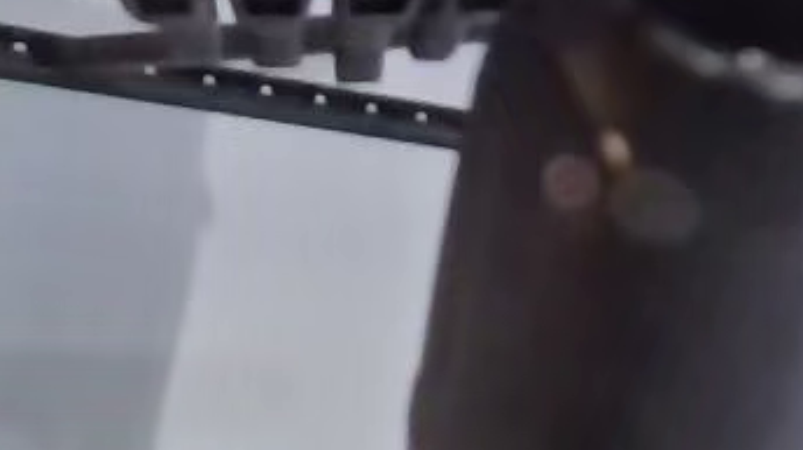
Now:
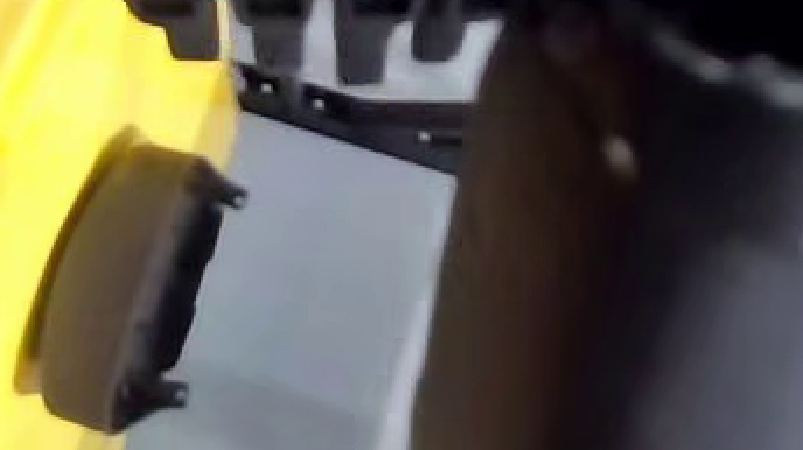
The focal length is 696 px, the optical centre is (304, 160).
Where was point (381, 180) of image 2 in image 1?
[106, 122]
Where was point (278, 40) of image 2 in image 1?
on the gripper
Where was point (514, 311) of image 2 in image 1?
on the gripper
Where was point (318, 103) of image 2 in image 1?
[14, 47]
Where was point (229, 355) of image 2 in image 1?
out of view
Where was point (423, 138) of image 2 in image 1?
[144, 70]
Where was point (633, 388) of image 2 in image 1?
on the gripper
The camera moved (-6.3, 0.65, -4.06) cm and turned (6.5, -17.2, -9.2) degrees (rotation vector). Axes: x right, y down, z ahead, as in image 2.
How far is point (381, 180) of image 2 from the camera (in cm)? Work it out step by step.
Same point in image 1: (106, 122)
Lens distortion: small
With the camera's turn undone = (106, 122) rotated by (-6.5, 17.2, 9.2) degrees = (321, 188)
Parallax in x = 321 - 381 = -60 px
Pixels from centre = 321 - 304 = 17 px
Depth = (focal length · move right - pixels from centre · move ahead) / parallax = (696 · (-6.3) - 17 · (-4.06)) / (-60) = (-4384.8 - (-69.02)) / (-60) = -4315.78 / (-60) = 71.9 cm
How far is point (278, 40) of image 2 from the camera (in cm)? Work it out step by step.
Same point in image 1: it moves with the camera, so can't triangulate
Depth ≈ 11.7 cm
